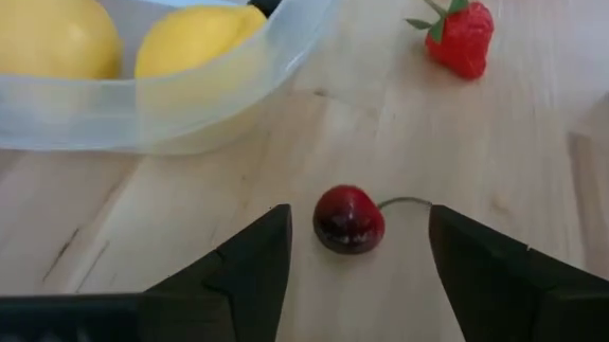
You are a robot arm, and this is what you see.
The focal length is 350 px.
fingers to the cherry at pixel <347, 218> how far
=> 0.4in
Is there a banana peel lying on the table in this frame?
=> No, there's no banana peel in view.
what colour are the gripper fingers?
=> They're black.
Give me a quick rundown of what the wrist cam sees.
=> A dark red cherry with a stem sits on a light wooden surface, between the two black gripper fingers in the view. A strawberry lies further back, and a translucent container holding yellow items is at the upper left.
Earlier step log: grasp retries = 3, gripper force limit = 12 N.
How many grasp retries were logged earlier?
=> The log shows 3 grasp retries.
